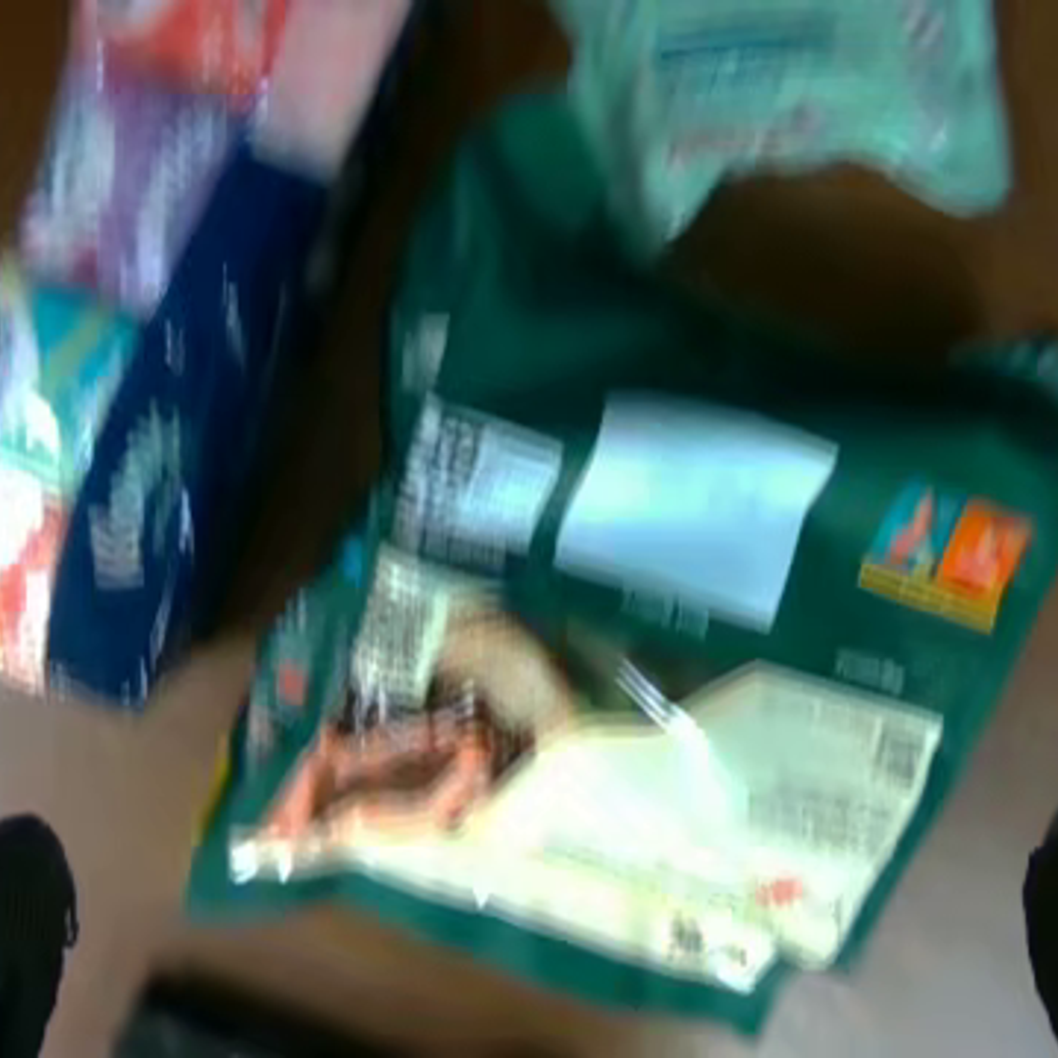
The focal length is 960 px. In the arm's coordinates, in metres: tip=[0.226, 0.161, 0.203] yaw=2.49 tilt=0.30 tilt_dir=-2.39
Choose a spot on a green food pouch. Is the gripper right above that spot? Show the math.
Green food pouch: pixel (636, 662)
Where the gripper would land: (538, 593)
Offset right in the picture ≈ 0.023 m
Offset up in the picture ≈ -0.019 m
Picture right, in the arm's axes = (cos(yaw), sin(yaw)) = (cos(2.49), sin(2.49)) = (-0.795, 0.606)
Picture up, in the arm's axes = (-sin(yaw), cos(yaw)) = (-0.606, -0.795)
Move = offset right · picture right + offset up · picture up = 0.023 · (-0.795, 0.606) + (-0.019) · (-0.606, -0.795) = (-0.007, 0.029) m
Goal = tip + move = (0.226, 0.161) + (-0.007, 0.029) = (0.219, 0.190) m
Length of the move = √((-0.007)² + 0.029²) = 0.030 m
Lined up (within 0.02 m)? 0.030 ≥ 0.02, so no
